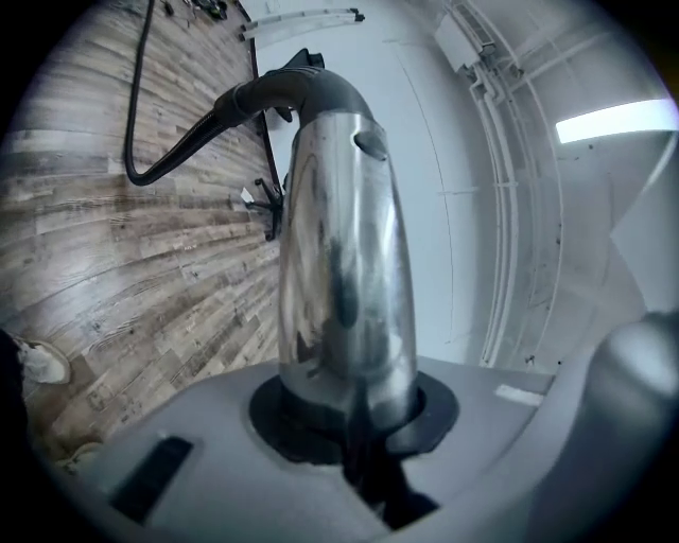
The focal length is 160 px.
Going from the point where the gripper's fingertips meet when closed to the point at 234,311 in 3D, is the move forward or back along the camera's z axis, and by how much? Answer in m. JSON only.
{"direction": "forward", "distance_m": 0.800}

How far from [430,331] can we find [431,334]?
0.08m

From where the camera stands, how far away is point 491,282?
181.8 cm

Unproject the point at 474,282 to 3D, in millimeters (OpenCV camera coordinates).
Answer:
(2039, 227, 2119)

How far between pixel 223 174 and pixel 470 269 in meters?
3.12

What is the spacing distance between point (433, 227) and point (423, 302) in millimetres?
1090

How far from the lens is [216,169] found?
35.12 inches

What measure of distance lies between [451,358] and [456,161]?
11.189ft

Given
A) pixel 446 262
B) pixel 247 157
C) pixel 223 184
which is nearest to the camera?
pixel 223 184

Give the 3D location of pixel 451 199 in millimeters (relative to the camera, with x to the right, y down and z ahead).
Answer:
(1392, -895, 1785)

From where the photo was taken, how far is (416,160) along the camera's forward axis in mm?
1661

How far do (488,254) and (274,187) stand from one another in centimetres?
302.8

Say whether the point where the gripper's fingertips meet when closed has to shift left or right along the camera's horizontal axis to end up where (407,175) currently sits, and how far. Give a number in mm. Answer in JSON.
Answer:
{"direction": "right", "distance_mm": 758}

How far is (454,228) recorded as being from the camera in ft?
6.21

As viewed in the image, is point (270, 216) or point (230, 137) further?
point (270, 216)

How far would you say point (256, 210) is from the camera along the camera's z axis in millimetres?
1378

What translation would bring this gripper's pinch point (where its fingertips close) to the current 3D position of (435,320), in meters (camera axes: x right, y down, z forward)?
(1.442, 0.791, 2.199)

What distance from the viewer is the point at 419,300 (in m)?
2.20

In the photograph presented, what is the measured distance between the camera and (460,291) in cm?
216.0

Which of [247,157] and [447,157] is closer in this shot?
[247,157]

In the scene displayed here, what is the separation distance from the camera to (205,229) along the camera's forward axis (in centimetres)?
78.3

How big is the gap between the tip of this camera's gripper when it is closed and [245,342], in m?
1.14

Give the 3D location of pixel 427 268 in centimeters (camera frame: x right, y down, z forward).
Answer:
(112.3, 0.8, 205.9)

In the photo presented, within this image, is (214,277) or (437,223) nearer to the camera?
(214,277)

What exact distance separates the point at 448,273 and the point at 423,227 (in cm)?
77.7

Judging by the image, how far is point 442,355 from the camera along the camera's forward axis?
8.379 ft

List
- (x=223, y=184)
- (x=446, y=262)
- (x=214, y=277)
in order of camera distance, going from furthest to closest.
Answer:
1. (x=446, y=262)
2. (x=223, y=184)
3. (x=214, y=277)
